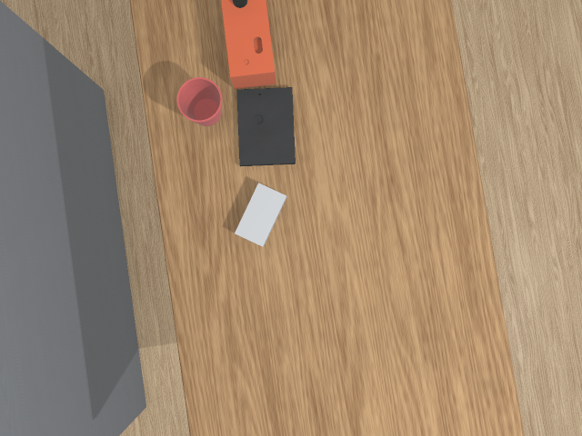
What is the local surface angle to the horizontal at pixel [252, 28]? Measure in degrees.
0
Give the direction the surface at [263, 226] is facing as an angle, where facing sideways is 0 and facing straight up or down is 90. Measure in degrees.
90
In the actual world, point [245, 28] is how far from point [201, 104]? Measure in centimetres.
15.8
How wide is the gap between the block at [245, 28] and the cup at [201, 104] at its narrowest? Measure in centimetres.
2.8
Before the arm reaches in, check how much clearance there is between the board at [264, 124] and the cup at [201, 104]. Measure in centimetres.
2.8
